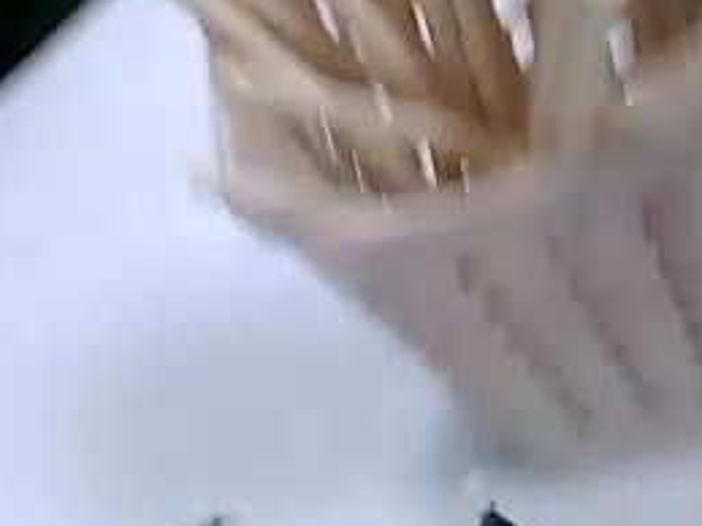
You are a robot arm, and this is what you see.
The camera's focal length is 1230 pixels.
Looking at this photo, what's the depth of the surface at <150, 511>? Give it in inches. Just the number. 12.9
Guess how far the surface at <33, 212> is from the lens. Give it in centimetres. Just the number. 37.2
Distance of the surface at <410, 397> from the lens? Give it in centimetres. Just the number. 31.8
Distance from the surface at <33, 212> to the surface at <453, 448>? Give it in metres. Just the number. 0.151
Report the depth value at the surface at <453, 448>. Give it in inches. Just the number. 12.2
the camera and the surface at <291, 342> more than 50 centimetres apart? no
